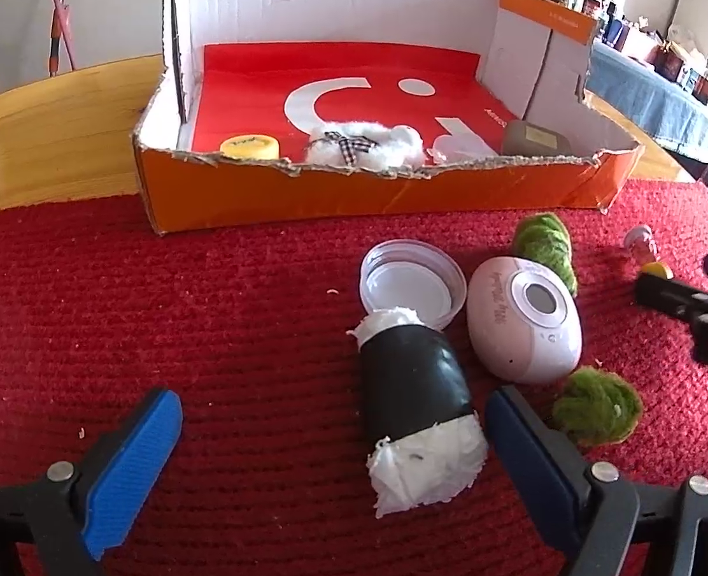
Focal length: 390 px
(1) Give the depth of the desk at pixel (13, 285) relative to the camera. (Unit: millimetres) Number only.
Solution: 124
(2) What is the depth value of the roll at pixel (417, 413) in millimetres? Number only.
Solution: 100
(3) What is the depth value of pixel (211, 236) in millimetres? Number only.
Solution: 159
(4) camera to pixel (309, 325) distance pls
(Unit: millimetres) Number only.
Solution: 139
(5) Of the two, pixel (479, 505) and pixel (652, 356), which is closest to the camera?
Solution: pixel (479, 505)
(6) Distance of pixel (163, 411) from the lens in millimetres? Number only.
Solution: 91
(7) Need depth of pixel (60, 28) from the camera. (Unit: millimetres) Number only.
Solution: 665
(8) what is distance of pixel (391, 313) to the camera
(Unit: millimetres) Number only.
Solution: 127
